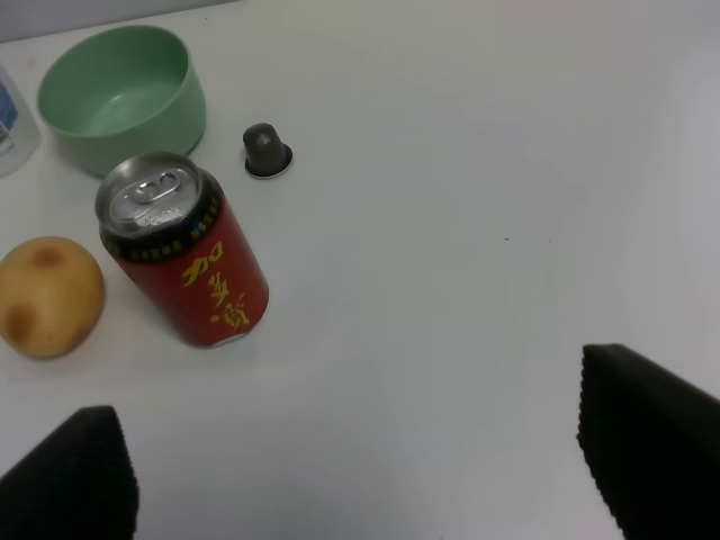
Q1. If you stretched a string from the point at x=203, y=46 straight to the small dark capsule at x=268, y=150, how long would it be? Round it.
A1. about 0.18 m

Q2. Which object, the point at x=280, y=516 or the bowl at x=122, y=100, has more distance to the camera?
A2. the bowl at x=122, y=100

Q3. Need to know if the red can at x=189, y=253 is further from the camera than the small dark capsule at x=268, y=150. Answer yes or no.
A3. no

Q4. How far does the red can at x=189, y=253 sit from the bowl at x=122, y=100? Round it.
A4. about 0.27 m

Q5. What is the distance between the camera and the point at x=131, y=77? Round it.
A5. about 0.56 m

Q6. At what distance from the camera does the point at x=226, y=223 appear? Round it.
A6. about 0.36 m

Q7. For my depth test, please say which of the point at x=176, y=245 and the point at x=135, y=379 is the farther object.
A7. the point at x=135, y=379

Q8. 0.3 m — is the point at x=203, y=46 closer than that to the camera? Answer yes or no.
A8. no

